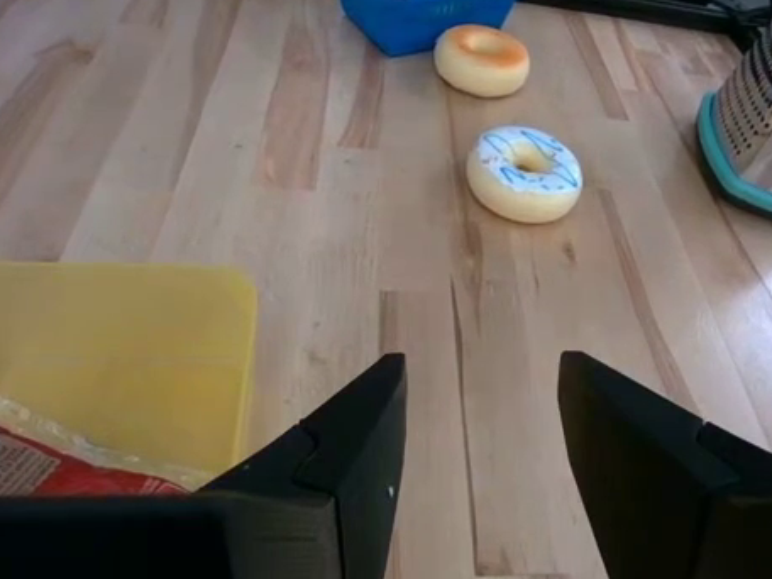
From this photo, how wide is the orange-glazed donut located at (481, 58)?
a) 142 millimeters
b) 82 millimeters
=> b) 82 millimeters
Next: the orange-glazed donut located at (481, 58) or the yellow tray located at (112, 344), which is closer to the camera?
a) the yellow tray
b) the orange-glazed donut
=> a) the yellow tray
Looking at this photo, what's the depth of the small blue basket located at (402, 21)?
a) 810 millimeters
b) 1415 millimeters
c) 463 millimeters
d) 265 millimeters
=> c) 463 millimeters
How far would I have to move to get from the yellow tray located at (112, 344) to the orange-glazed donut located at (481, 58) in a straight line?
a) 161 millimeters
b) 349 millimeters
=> b) 349 millimeters
